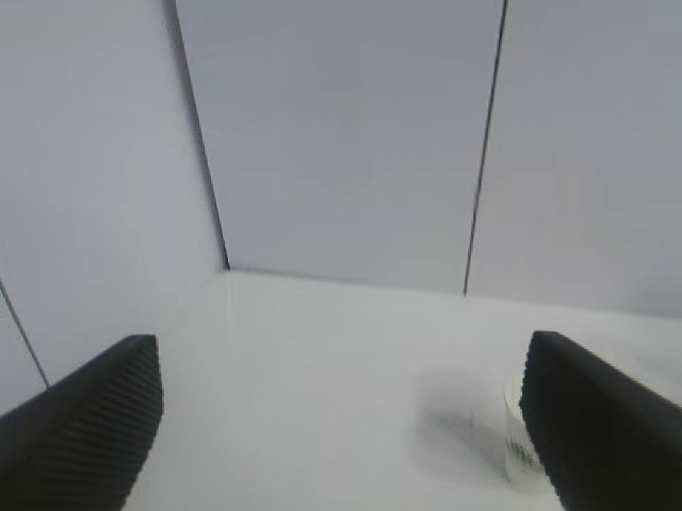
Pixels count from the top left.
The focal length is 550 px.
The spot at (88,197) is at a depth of 23.1 in.
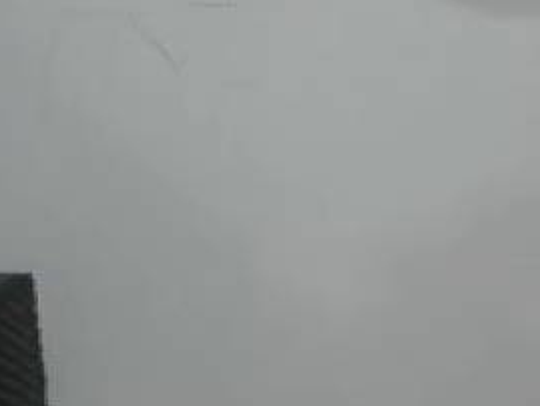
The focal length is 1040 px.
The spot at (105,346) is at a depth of 15.1 in.
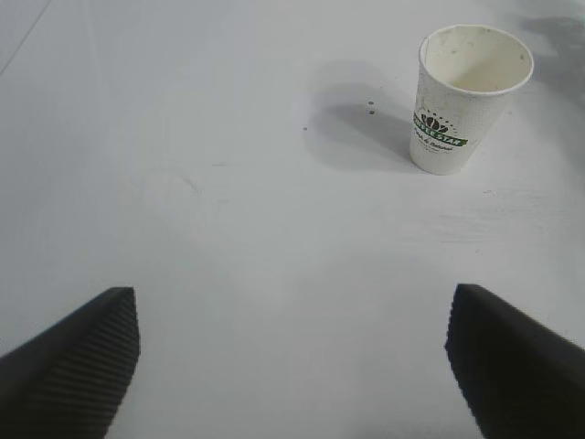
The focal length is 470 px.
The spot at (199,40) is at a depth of 21.9 in.
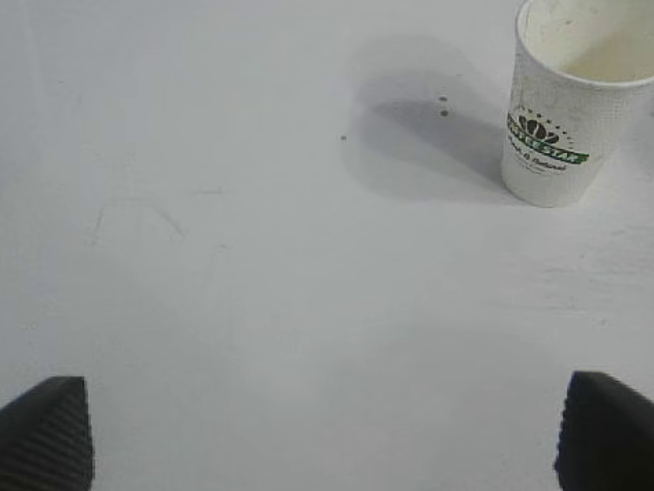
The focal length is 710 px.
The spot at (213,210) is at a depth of 17.6 in.
